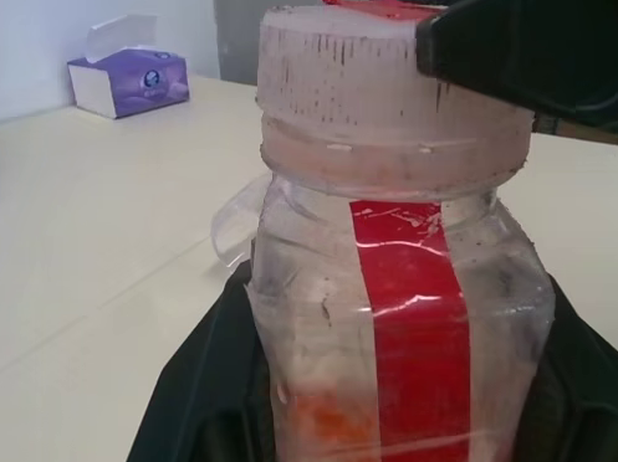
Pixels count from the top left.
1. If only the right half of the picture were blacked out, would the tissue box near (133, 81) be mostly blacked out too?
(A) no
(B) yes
(A)
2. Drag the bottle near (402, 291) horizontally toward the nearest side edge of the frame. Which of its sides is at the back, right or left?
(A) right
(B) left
(B)
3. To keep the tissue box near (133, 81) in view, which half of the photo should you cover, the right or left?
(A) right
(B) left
(A)
